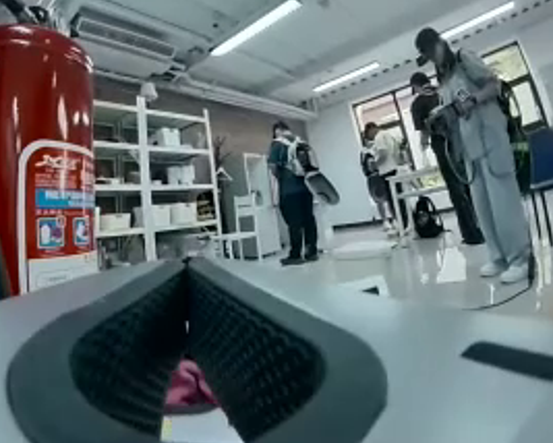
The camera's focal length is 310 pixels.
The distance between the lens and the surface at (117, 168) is 3.351m.
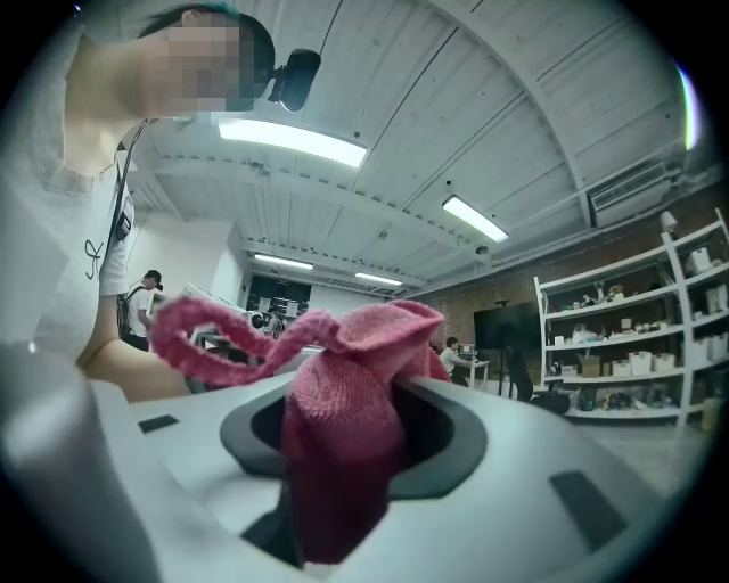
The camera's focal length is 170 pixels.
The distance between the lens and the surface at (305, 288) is 5.143m.
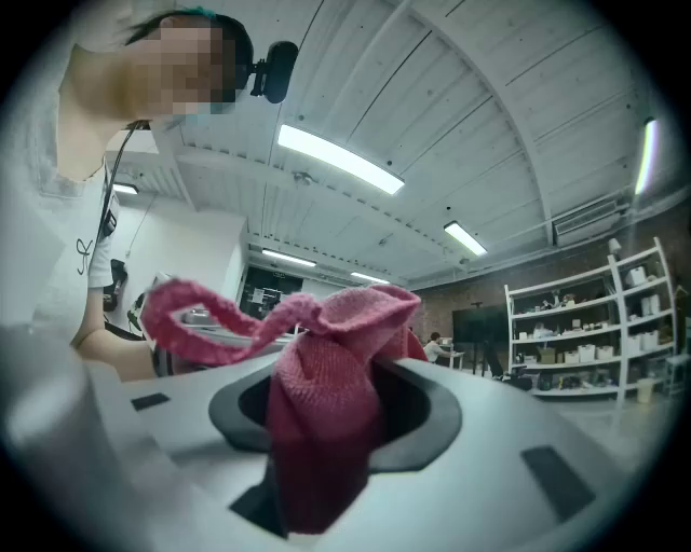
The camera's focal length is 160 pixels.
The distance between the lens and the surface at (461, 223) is 2.372m.
